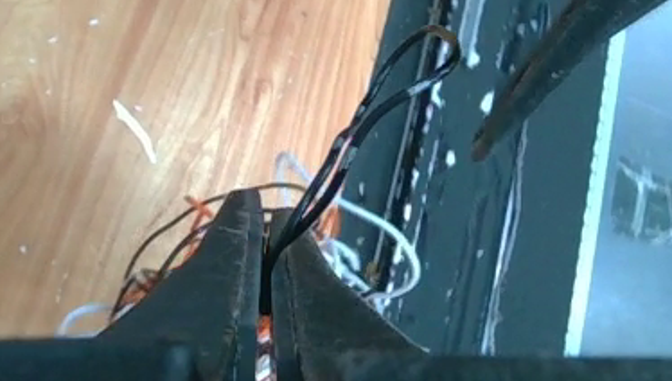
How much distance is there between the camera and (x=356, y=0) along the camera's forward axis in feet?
1.389

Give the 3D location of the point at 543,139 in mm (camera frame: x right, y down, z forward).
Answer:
(121, -31, 469)

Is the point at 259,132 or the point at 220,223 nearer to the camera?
the point at 220,223

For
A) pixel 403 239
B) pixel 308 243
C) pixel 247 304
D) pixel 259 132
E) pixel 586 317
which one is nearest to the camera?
pixel 247 304

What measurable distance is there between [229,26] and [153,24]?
0.129ft

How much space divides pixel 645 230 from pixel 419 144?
16.5 centimetres

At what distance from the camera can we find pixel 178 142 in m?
0.366

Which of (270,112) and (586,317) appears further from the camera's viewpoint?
(586,317)

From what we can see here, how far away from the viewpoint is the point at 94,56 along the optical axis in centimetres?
35.1

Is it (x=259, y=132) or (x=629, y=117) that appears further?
(x=629, y=117)

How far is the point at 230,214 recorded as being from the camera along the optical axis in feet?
0.440

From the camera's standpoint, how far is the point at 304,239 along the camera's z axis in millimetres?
122

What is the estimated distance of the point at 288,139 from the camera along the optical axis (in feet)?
1.290

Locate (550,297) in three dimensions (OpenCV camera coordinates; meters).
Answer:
(0.119, 0.059, 0.456)

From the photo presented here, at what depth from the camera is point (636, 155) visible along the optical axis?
0.504 meters

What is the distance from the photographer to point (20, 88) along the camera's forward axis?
1.094ft

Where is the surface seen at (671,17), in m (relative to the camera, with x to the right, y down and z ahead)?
(0.226, -0.119, 0.537)

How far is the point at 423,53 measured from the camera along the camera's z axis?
440 millimetres

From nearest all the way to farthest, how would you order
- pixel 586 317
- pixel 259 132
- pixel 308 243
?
pixel 308 243, pixel 259 132, pixel 586 317

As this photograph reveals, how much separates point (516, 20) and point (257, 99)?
18.3 cm

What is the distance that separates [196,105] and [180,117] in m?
0.011

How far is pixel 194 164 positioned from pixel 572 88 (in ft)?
0.808

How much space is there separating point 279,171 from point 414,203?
0.081m
